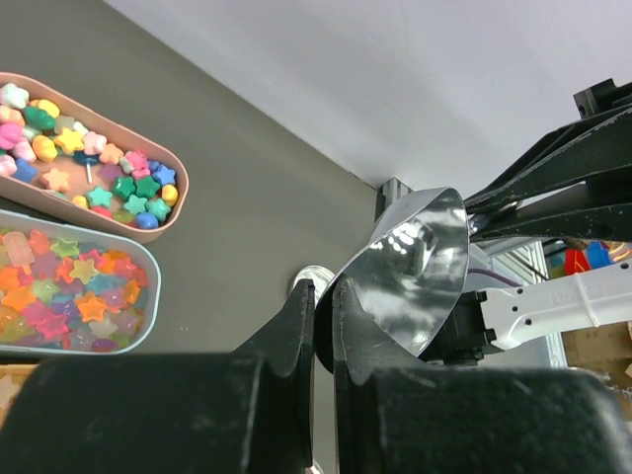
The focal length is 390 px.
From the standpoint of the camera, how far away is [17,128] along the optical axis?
324 mm

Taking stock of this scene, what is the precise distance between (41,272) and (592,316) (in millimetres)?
514

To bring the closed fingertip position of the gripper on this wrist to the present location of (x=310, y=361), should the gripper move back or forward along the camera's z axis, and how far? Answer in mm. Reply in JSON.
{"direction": "back", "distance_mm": 78}

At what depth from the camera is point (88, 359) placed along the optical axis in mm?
34

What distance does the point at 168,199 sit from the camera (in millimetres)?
391

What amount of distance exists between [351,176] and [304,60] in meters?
0.197

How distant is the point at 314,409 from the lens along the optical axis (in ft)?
0.260

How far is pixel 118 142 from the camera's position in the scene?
1.276 feet

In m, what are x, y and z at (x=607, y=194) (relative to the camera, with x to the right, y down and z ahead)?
(0.136, -0.021, 0.181)

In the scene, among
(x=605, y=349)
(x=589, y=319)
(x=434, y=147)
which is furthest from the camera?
(x=605, y=349)

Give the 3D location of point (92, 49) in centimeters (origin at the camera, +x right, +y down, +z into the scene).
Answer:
(-26.2, -21.5, 43.6)

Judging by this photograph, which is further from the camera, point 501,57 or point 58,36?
point 501,57

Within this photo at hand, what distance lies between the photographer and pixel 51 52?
405 millimetres

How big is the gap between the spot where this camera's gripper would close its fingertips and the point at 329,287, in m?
0.019

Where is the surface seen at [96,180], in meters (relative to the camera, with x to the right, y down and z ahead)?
(-0.222, -0.057, 0.377)

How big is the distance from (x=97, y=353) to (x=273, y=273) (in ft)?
0.735

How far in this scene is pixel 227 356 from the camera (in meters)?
0.034

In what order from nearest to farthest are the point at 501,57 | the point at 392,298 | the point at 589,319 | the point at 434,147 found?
the point at 392,298
the point at 589,319
the point at 501,57
the point at 434,147

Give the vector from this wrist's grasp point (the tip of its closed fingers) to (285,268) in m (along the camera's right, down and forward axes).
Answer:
(-0.046, 0.020, 0.346)

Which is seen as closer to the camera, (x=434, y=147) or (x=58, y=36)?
(x=58, y=36)

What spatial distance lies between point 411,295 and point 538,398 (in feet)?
0.463

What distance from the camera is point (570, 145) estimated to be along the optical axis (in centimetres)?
16.9

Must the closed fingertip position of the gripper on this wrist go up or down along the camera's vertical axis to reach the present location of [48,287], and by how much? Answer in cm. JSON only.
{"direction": "down", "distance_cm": 2.2}

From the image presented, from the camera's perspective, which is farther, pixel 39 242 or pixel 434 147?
pixel 434 147

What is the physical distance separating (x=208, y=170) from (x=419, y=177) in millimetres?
412

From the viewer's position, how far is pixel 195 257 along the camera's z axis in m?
0.422

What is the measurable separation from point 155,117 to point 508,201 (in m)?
0.410
